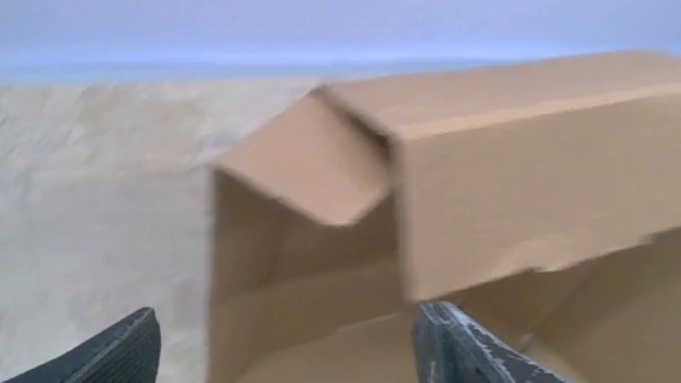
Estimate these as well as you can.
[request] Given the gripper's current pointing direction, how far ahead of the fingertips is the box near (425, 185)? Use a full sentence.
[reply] Measured along the approach axis, the fingertips are short of the box near (425, 185) by 6.1 centimeters.
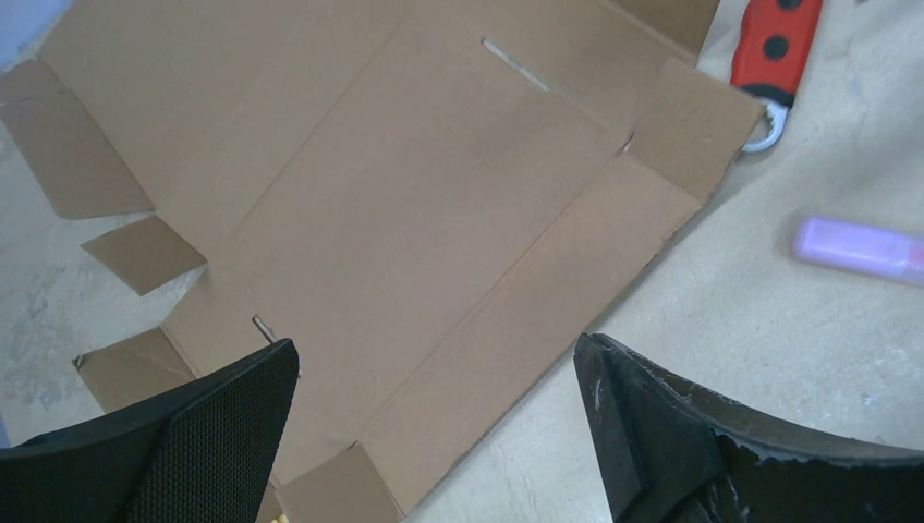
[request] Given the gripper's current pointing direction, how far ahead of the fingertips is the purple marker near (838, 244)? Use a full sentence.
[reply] Measured along the approach axis, the fingertips are short of the purple marker near (838, 244) by 8.0 centimeters.
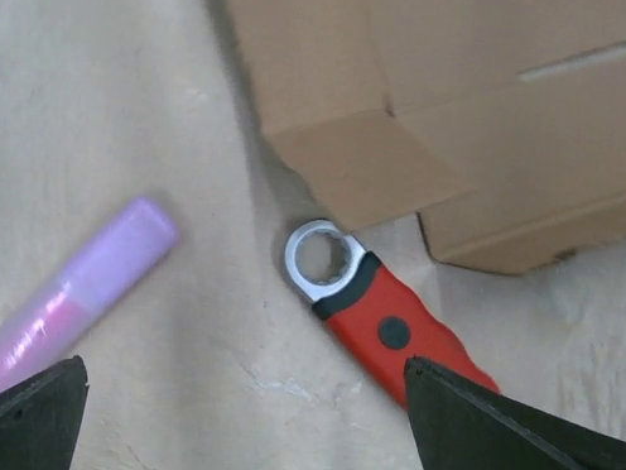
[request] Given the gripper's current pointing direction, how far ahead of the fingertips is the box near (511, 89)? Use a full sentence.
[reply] Measured along the approach axis, the fingertips are short of the box near (511, 89) by 13.0 centimeters.
